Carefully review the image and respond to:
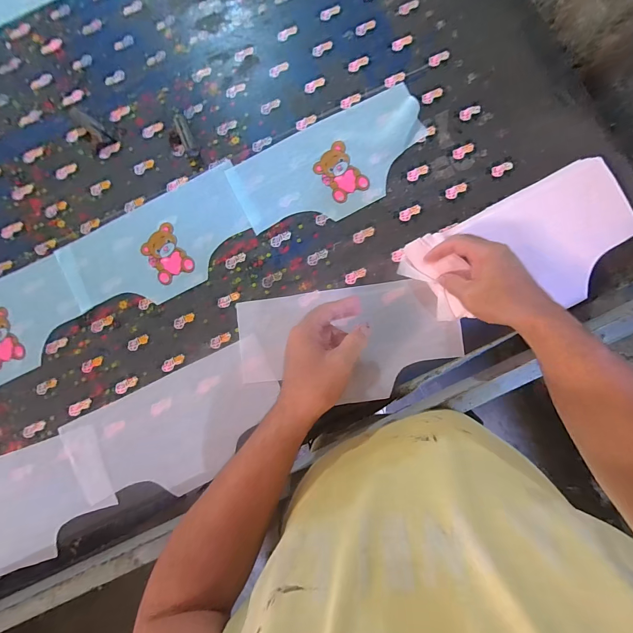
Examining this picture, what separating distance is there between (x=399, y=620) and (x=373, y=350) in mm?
312

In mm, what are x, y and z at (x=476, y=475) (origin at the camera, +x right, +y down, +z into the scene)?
(142, 141, 287)

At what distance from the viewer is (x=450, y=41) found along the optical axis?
51.1cm

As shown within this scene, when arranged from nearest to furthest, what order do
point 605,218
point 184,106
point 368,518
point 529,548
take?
point 529,548, point 368,518, point 605,218, point 184,106

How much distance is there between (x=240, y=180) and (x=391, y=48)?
321mm

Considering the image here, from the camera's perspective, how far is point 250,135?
0.515m

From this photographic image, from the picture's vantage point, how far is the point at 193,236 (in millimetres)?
499

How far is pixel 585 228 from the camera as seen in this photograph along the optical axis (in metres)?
0.454

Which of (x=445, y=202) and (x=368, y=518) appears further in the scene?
(x=445, y=202)

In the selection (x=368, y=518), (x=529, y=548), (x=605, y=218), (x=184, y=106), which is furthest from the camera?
(x=184, y=106)

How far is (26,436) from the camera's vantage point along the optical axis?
18.92 inches

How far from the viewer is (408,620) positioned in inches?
7.88

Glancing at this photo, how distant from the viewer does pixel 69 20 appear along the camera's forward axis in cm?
54.9

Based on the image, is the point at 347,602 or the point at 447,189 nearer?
the point at 347,602

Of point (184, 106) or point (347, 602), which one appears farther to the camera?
point (184, 106)

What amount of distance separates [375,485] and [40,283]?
1.874 ft

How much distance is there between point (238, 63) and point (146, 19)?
18.0 cm

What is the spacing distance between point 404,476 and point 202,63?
668 millimetres

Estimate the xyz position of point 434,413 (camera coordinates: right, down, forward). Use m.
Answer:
(0.150, 0.123, 0.411)

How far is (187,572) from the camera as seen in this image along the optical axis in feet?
1.010

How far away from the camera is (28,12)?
559 mm

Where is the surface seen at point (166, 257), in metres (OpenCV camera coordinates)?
(-0.232, -0.091, 0.501)

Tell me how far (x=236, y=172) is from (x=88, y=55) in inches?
13.35
